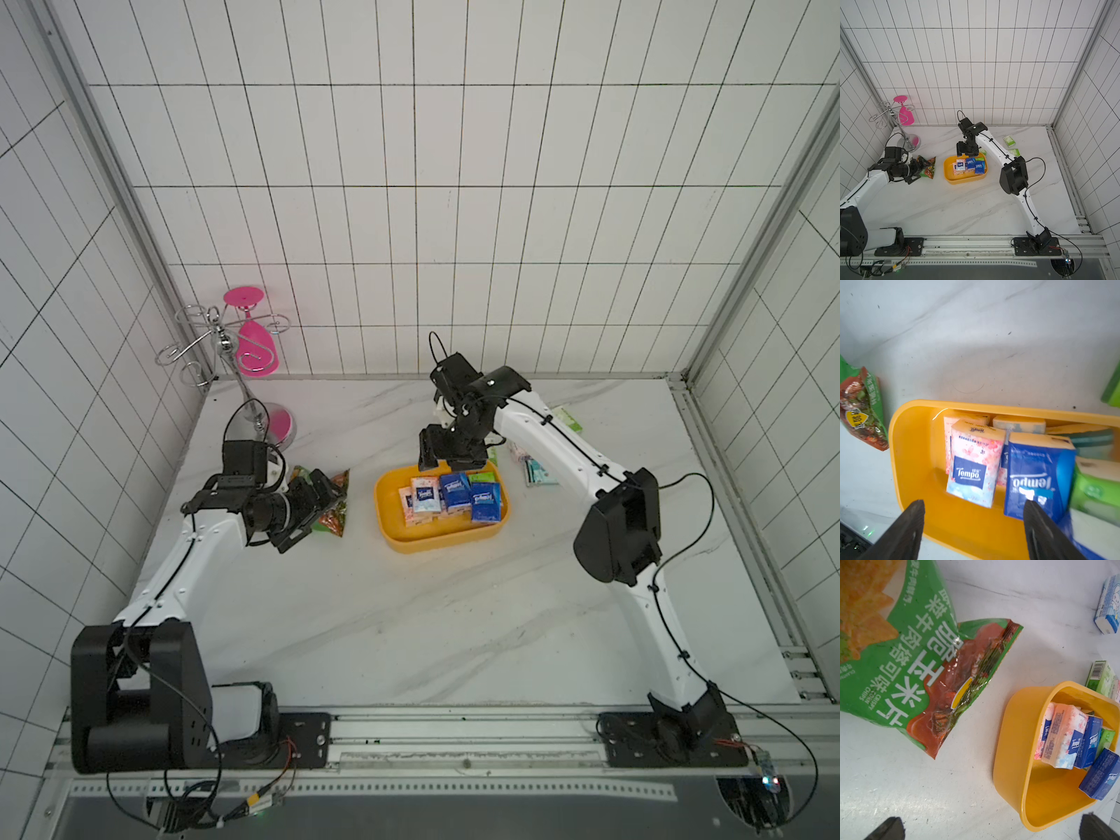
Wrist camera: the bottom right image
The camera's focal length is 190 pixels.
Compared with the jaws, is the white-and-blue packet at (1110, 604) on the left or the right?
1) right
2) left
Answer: 1
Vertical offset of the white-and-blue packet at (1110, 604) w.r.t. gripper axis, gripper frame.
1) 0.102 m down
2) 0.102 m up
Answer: 2
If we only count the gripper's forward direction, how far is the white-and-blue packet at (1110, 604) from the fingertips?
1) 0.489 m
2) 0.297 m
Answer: 2
